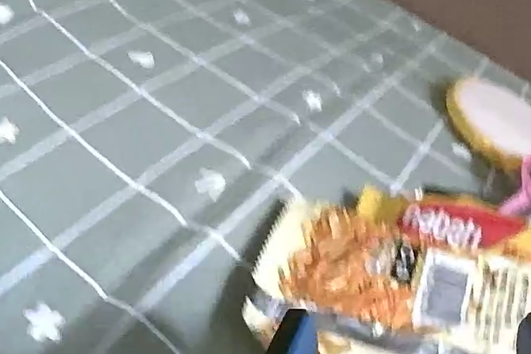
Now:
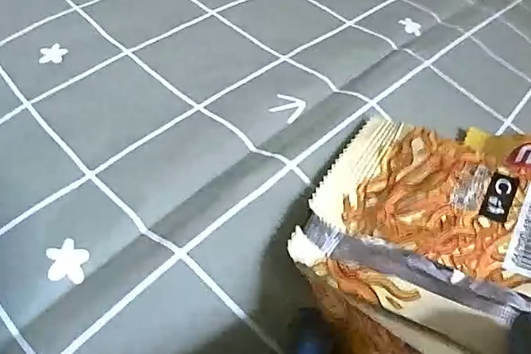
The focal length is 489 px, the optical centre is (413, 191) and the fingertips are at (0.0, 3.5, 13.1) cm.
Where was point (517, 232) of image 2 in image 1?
[421, 291]
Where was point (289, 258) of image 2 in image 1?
[242, 324]
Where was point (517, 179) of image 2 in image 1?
[417, 247]
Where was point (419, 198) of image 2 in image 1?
[340, 268]
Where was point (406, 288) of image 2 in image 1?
[338, 341]
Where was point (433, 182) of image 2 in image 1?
[351, 253]
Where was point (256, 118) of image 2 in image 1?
[184, 195]
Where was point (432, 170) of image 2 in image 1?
[349, 243]
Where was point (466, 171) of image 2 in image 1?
[376, 243]
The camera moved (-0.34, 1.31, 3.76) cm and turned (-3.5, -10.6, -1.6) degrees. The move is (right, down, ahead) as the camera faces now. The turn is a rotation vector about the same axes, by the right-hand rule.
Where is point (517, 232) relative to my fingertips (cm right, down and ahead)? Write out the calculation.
Match in image 1: (421, 291)
Lens distortion: too large to triangulate
Estimated depth ≈ 14.7 cm
Right of the camera = (x - centre x) · depth / focal length = (517 - 413) · 14.7 / 489 = 3.1 cm
Down from the camera = (y - centre y) · depth / focal length = (232 - 191) · 14.7 / 489 = 1.2 cm
Offset = (right, down, depth) - fingertips = (3.1, 1.2, 14.7) - (0.0, 3.5, 13.1) = (3.1, -2.3, 1.6) cm
Between the fingers? no
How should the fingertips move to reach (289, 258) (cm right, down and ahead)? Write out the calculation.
Match in image 1: (242, 324)
Lens distortion: too large to triangulate
Estimated depth ≈ 13.7 cm
Right of the camera = (x - centre x) · depth / focal length = (289 - 413) · 13.7 / 489 = -3.5 cm
Down from the camera = (y - centre y) · depth / focal length = (258 - 191) · 13.7 / 489 = 1.9 cm
Offset = (right, down, depth) - fingertips = (-3.5, 1.9, 13.7) - (0.0, 3.5, 13.1) = (-3.5, -1.6, 0.6) cm
Between the fingers? maybe
